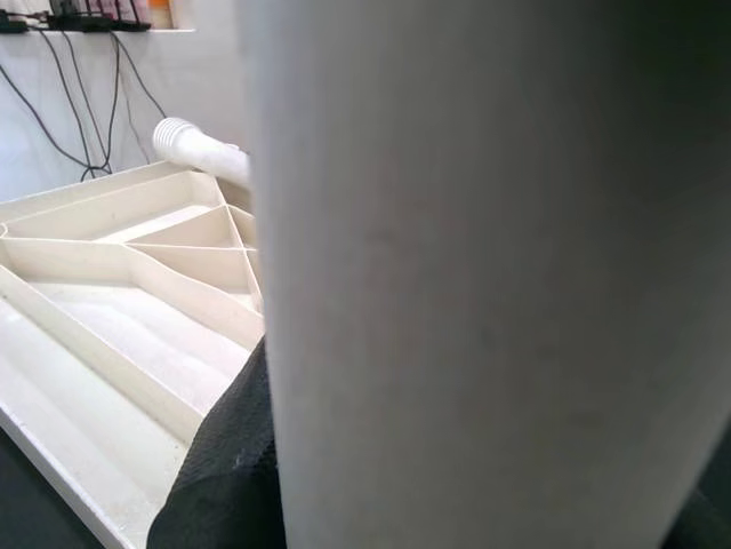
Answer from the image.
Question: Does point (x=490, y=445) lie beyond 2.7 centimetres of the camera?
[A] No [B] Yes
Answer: [B] Yes

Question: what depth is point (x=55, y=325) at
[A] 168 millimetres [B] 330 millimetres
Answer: [B] 330 millimetres

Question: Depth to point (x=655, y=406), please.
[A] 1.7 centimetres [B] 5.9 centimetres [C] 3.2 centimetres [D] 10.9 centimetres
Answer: [B] 5.9 centimetres

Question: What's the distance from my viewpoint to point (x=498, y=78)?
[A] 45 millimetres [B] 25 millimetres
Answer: [A] 45 millimetres

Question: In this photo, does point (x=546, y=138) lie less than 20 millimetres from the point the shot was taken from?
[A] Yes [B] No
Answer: [B] No

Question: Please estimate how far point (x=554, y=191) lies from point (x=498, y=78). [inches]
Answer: 0.5 inches.

